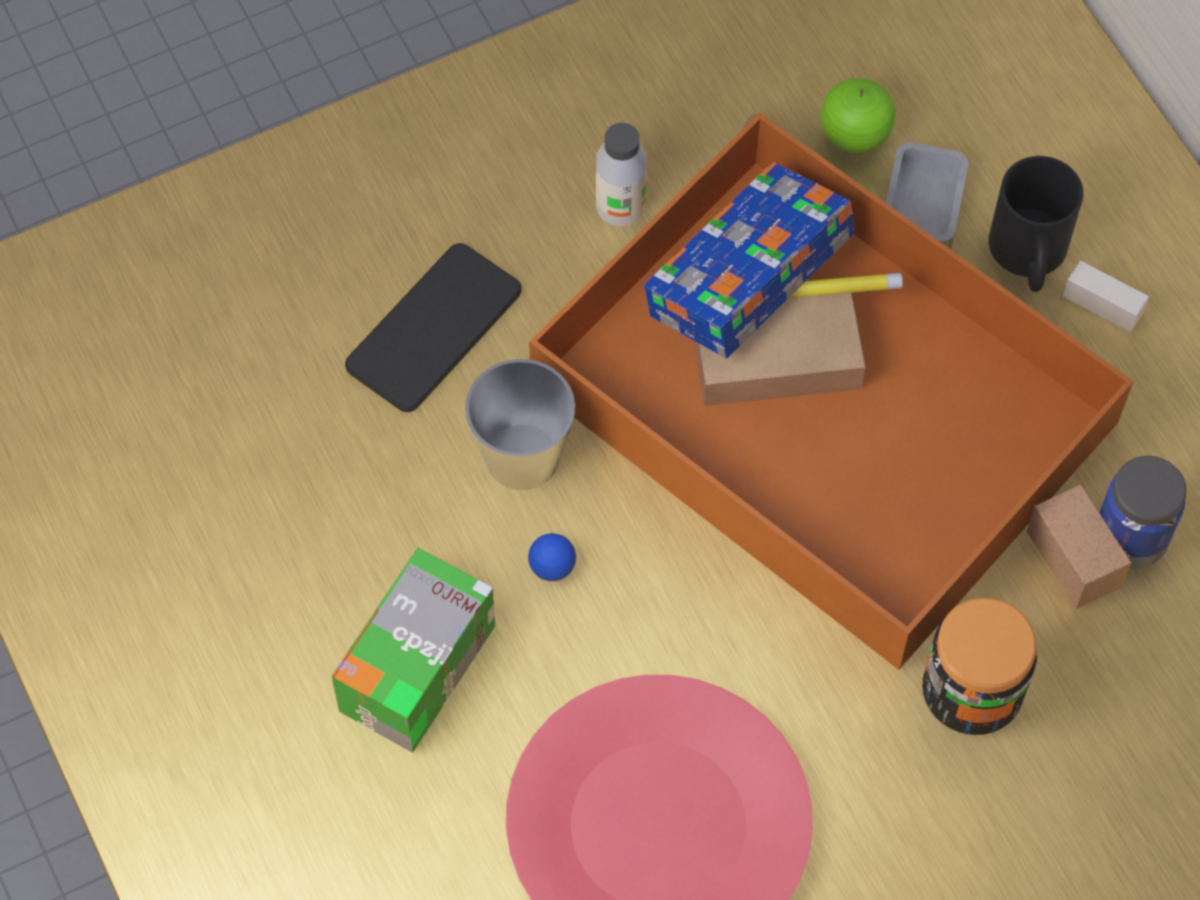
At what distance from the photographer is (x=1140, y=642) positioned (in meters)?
2.33

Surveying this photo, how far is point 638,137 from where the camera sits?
2.42 meters

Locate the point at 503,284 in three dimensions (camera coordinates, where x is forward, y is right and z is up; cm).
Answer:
(247.1, -8.3, 14.3)

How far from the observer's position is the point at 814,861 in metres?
2.25

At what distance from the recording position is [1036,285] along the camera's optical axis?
2.43 meters

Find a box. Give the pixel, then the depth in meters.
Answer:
[414,649], 2.242 meters

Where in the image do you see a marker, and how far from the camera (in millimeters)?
[849,285], 2414 millimeters

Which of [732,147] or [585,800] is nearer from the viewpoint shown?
[585,800]

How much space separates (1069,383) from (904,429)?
0.480 ft

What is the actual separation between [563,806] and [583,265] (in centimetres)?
49.8

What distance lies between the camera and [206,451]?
240.7cm

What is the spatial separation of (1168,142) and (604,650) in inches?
27.65

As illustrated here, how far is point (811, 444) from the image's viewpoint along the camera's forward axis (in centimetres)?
240.9

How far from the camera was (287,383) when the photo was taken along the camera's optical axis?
7.992 ft

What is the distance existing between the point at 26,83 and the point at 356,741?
5.382 ft

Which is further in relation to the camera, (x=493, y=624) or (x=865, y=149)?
(x=865, y=149)

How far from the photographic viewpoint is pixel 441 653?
88.20 inches

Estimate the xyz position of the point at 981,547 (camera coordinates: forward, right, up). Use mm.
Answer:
(2287, 305, -78)

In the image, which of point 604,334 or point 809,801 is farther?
point 604,334
